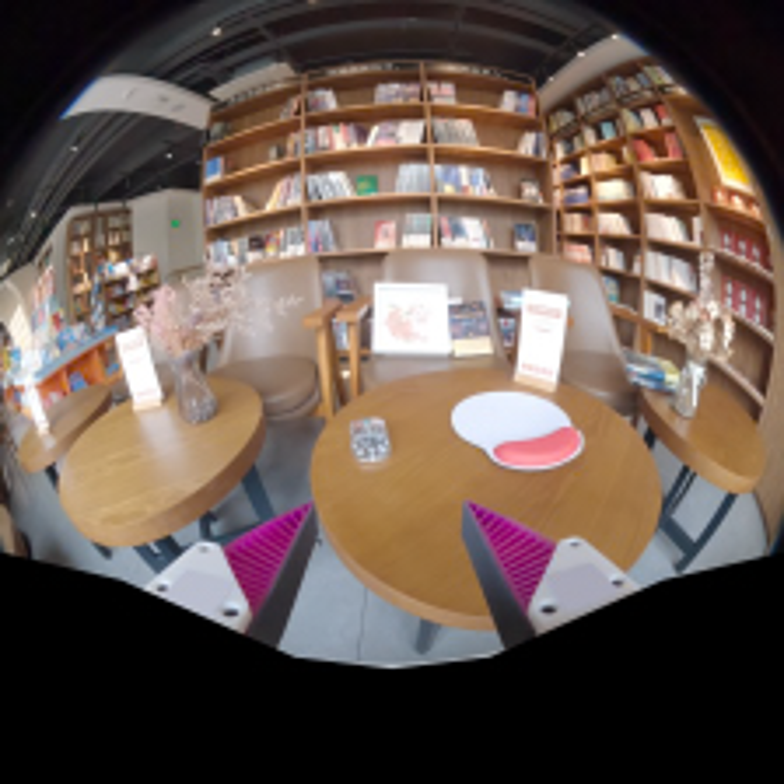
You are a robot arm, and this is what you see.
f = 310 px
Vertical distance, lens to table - 30.2 cm.
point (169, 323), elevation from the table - 22.7 cm.
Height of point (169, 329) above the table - 21.6 cm.
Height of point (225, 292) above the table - 25.4 cm.
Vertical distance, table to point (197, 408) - 3.5 cm.
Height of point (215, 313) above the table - 22.1 cm.
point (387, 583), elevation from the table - 0.0 cm.
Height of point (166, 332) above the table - 21.1 cm.
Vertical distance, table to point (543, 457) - 1.6 cm.
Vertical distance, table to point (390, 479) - 0.0 cm.
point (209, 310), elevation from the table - 22.9 cm.
